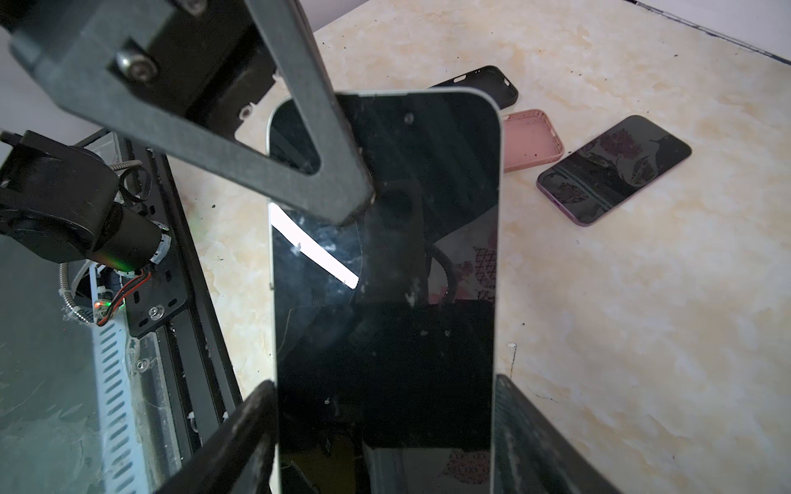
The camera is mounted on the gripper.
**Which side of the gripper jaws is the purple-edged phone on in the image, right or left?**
Right

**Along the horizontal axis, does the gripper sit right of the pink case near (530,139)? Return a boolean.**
False

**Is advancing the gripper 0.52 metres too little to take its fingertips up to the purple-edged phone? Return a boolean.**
False

